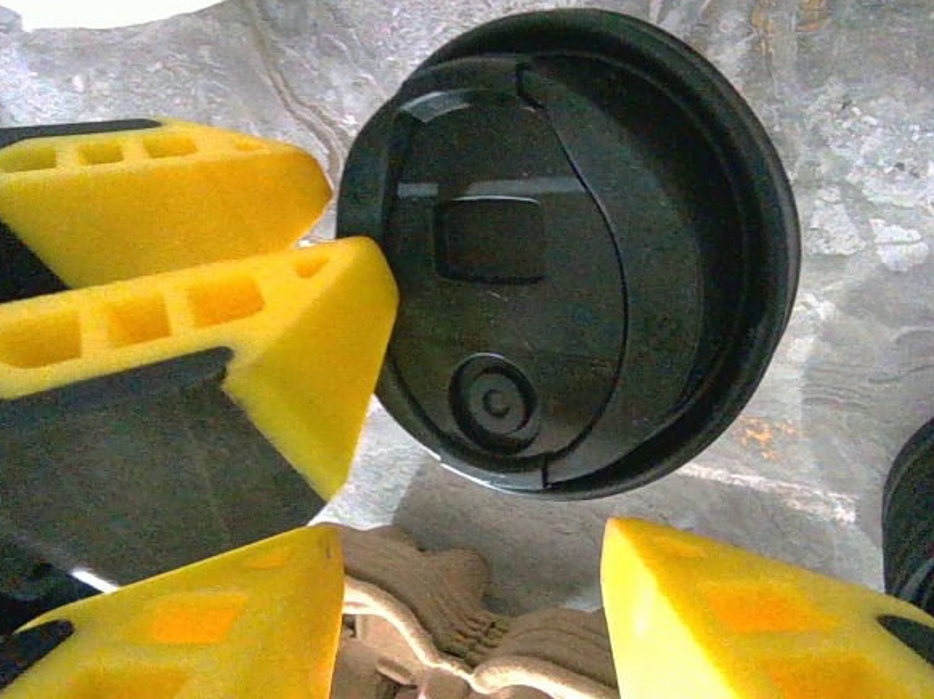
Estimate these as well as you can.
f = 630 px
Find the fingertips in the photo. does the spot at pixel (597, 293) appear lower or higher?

higher

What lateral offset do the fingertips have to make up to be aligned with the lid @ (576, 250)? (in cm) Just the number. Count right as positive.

+1.5

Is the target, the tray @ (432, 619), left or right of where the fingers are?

left

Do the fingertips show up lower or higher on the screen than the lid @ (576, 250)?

lower

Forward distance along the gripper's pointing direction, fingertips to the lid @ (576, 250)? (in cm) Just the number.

1.9

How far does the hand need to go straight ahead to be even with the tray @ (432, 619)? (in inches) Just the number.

3.3

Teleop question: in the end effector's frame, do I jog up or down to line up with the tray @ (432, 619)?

down

